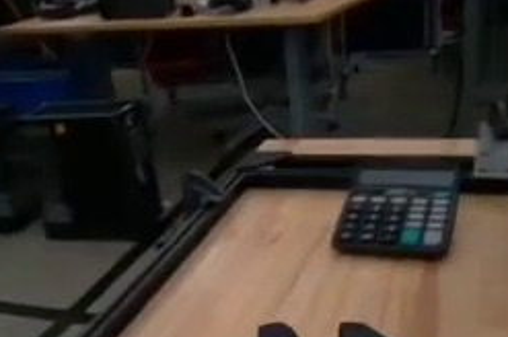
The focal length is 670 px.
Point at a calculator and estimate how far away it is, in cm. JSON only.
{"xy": [400, 206], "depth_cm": 70.7}
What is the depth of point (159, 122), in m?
3.791
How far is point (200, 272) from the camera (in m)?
0.688
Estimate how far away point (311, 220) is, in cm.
75.7
